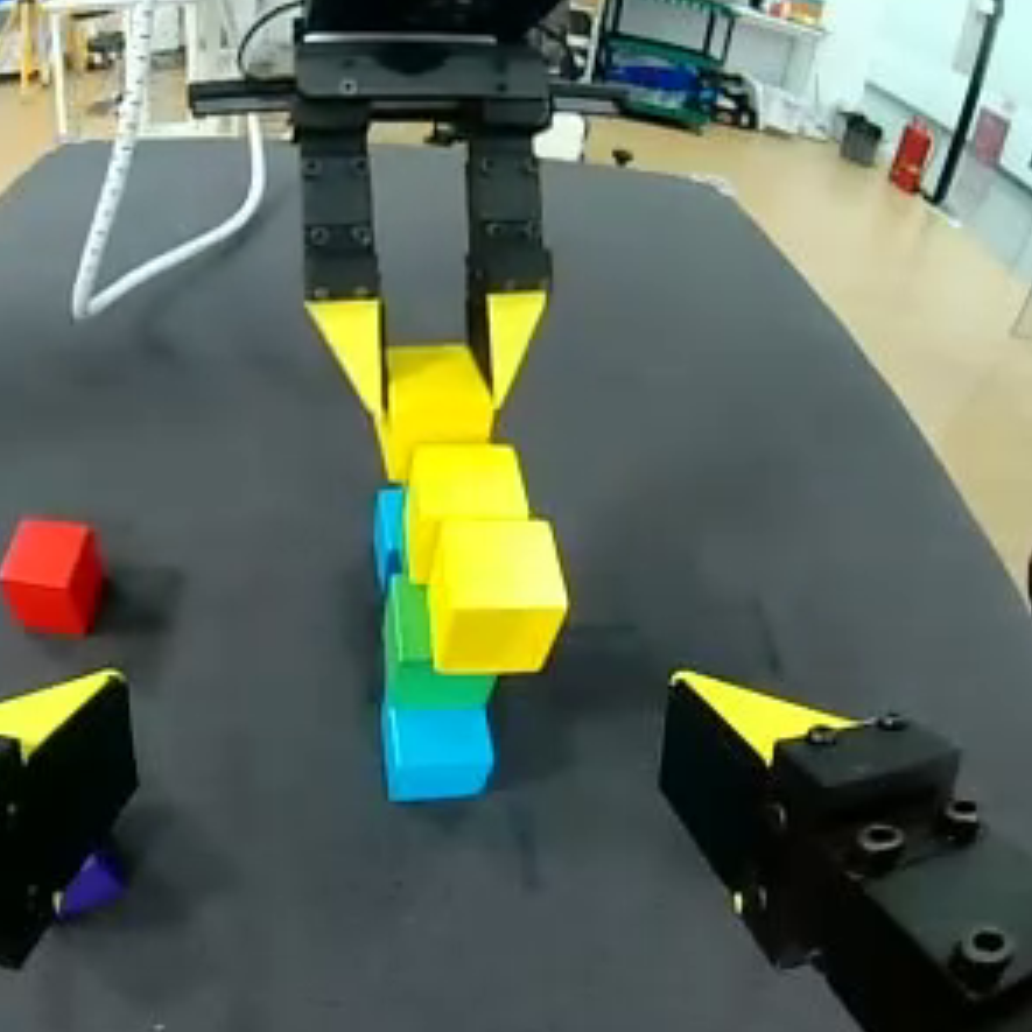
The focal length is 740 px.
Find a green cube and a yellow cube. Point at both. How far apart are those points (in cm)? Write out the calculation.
Green cube: pixel (414, 687), depth ~ 20.4 cm
Yellow cube: pixel (498, 575), depth ~ 18.1 cm
Gap across the image ~ 4.4 cm
Depth gap = 20.4 - 18.1 = 2.3 cm
Total distance = sqrt(gap across the image**2 + depth gap**2) = sqrt(4.4**2 + 2.3**2) = 5.0 cm
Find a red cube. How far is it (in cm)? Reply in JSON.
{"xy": [47, 575], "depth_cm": 23.3}
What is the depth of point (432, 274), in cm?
47.8
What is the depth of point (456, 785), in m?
0.212
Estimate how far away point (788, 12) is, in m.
3.746
